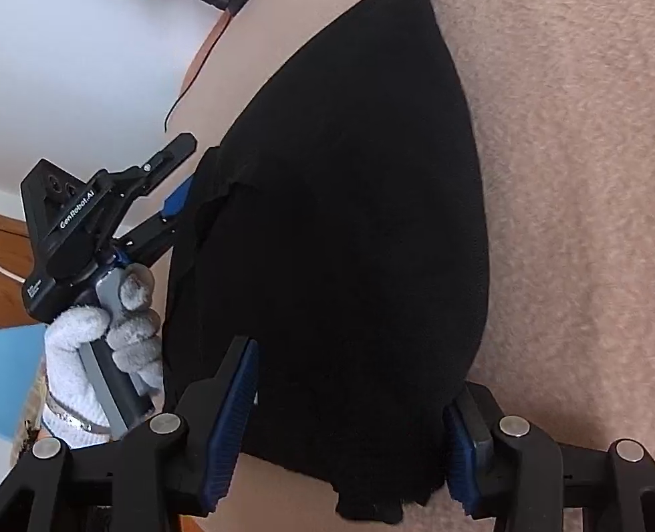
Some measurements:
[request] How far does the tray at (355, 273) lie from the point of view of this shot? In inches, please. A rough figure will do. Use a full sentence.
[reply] I can't tell, because I don't see any tray.
[request] At what distance from the camera does point (140, 400) appear? In inches, please. A rough figure will do. Use a full sentence.
[reply] The depth of point (140, 400) is 11 in.
[request] Do you have the black garment in sight?
[reply] Yes.
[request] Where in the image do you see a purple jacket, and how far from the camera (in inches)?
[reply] This image doesn't seem to have a purple jacket in it.
